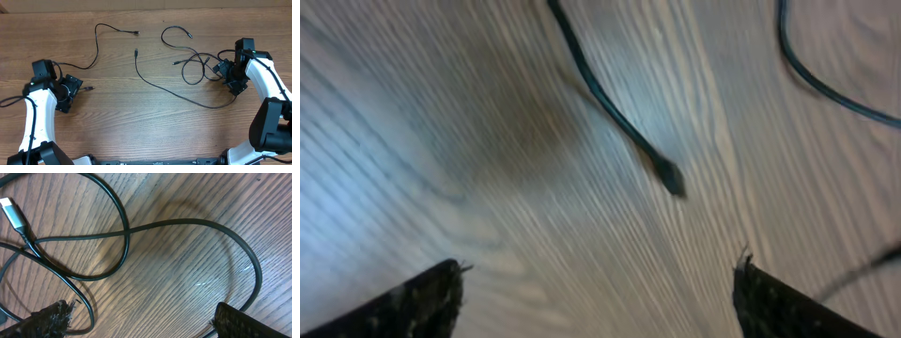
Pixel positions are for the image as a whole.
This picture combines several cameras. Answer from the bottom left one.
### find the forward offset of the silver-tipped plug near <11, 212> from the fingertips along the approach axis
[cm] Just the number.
7

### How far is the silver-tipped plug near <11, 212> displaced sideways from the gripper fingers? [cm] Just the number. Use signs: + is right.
-13

